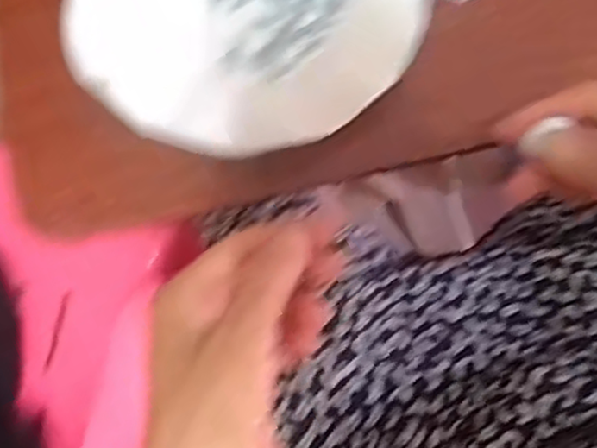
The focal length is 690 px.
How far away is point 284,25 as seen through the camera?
376 mm

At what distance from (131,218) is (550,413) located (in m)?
0.269

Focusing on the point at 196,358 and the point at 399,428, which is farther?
the point at 399,428

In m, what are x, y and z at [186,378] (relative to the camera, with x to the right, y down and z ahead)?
(-0.042, 0.058, 0.267)

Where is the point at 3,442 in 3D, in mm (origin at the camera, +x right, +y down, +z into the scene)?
(-224, 164, 533)

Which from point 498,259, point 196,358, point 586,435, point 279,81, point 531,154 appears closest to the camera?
point 196,358

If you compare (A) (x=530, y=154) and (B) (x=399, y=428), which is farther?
(B) (x=399, y=428)

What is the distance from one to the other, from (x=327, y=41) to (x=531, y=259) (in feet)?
0.756

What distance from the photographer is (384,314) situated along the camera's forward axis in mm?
458

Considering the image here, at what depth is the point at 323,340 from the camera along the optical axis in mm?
448

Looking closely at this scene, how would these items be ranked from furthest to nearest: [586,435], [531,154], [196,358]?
1. [586,435]
2. [531,154]
3. [196,358]

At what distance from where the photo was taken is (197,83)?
1.183 feet

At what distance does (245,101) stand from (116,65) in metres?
0.070

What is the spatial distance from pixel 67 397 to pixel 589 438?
395 mm

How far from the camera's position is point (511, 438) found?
0.423 metres

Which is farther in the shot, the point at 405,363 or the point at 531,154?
the point at 405,363

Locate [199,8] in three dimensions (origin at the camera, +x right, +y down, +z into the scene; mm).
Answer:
(-55, -120, 373)

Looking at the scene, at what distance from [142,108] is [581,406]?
0.308m

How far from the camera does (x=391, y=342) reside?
0.460 metres

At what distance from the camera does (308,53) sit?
37.0cm

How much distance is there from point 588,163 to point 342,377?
21.1 cm

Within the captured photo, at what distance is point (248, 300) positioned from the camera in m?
0.283

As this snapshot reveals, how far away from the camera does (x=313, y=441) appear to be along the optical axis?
1.453ft
